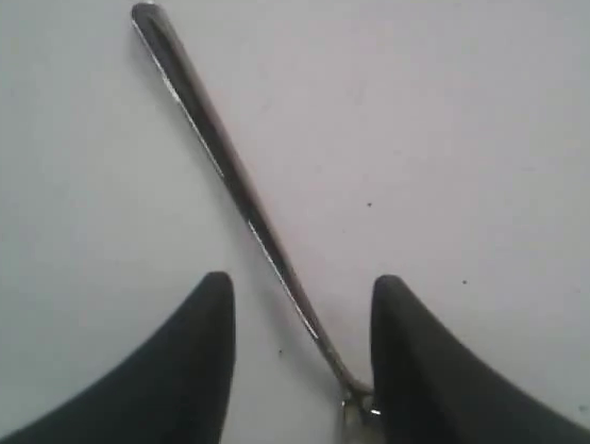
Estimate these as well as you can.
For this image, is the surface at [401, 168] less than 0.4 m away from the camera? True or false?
true

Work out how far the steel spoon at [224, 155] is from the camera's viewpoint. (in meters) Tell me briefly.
Depth: 0.184 m.

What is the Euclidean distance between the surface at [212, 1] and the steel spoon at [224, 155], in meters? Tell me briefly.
roughly 0.051 m

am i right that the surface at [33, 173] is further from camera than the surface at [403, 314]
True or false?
true

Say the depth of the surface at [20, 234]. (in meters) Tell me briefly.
Maybe 0.186 m.

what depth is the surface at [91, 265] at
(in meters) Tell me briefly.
About 0.191 m.

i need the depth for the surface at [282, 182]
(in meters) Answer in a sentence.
It's about 0.190 m away.

